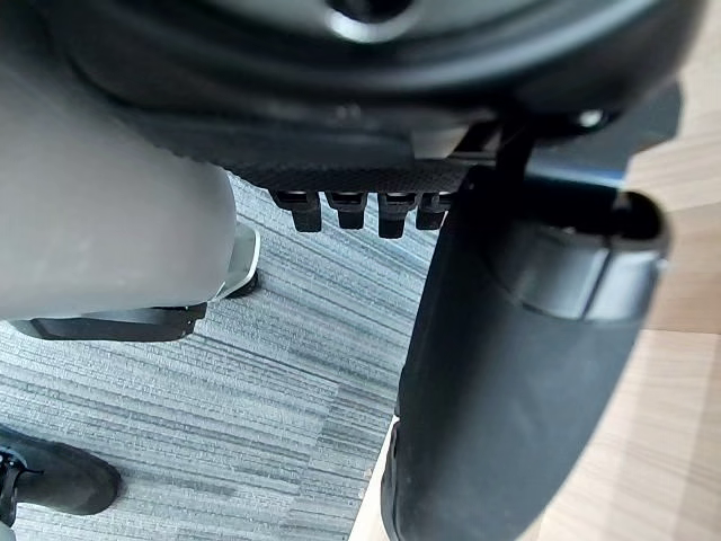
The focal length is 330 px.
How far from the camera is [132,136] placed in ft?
0.264

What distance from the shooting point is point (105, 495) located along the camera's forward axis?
0.406 m

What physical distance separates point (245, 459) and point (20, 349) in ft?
0.998

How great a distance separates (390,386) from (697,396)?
0.465 m

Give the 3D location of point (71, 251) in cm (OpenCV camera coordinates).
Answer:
(-6.8, -0.8, 7.5)

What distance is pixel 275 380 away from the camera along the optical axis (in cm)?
50.9

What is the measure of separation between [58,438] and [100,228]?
1.625 feet

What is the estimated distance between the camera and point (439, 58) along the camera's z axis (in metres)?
0.041

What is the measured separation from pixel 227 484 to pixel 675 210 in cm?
63.7

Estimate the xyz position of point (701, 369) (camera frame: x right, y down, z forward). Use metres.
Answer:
(0.498, 0.125, 0.507)

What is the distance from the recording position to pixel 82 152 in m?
0.069

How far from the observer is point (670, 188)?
315 mm

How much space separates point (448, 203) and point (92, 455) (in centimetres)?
53.7

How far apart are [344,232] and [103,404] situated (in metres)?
0.399

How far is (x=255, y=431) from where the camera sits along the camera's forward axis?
496mm

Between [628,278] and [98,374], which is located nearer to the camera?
[628,278]

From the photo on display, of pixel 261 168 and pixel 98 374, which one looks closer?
pixel 261 168

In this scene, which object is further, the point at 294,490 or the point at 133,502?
the point at 294,490

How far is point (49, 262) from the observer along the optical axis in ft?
0.231

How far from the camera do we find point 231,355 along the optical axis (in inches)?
19.05

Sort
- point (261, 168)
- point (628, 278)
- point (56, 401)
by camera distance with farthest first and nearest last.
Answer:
point (56, 401), point (261, 168), point (628, 278)

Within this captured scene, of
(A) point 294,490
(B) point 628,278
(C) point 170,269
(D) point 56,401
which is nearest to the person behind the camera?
(B) point 628,278

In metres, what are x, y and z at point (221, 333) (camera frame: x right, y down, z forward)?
(-0.218, 0.066, 0.479)
